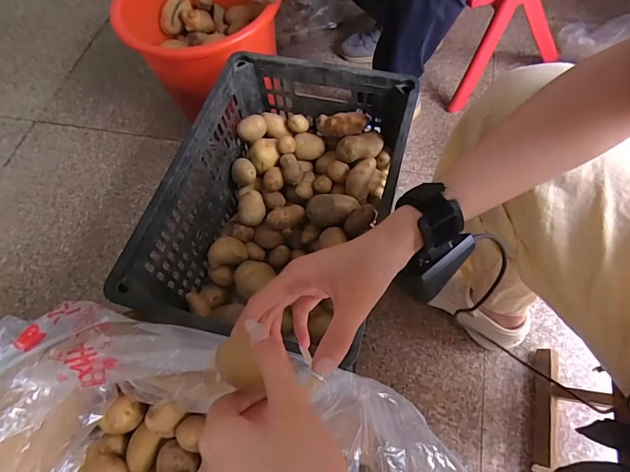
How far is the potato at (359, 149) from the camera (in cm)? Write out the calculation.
Edge pixels: (335, 153), (383, 141)
Actual size ≈ 9.3 cm
Size in pixels = √((383 - 335)² + (153 - 141)²) = 49 px
Focal length ≈ 380 px
Depth = focal length · actual size / size in pixels = 380 · 9.3 / 49 = 72.1 cm
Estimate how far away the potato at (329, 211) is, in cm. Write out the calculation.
Edge pixels: (306, 207), (359, 205)
Actual size ≈ 9.9 cm
Size in pixels = √((359 - 306)² + (207 - 205)²) = 53 px
Depth = focal length · actual size / size in pixels = 380 · 9.9 / 53 = 71.0 cm
